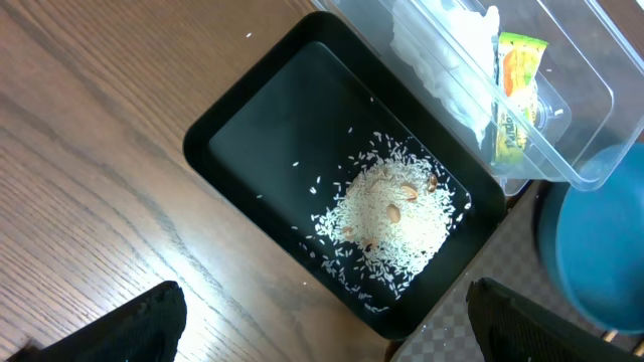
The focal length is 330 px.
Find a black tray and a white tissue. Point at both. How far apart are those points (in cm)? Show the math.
Black tray: at (320, 89), depth ≈ 33.2 cm
White tissue: at (453, 83), depth ≈ 31.1 cm
Gap in the image plane ≈ 12.7 cm
Depth gap = 33.2 - 31.1 = 2.1 cm
Total distance = √(gap in the image plane² + depth gap²) = √(12.7² + 2.1²) = 12.9 cm
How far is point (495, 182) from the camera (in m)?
0.326
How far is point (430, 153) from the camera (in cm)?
35.3
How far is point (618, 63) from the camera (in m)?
0.300
